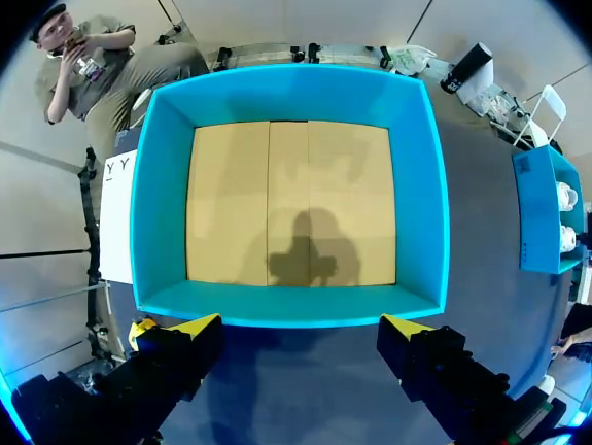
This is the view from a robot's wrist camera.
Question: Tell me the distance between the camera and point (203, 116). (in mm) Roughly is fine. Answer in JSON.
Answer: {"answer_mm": 320}

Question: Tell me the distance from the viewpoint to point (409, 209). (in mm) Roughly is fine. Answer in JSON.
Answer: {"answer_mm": 291}

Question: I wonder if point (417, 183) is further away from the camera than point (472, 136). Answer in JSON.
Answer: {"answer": false}

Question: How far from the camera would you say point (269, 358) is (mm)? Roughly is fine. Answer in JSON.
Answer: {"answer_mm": 331}

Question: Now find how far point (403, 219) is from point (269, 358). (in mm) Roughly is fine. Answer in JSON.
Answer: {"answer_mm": 329}

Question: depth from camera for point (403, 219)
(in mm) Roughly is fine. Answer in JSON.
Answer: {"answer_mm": 312}

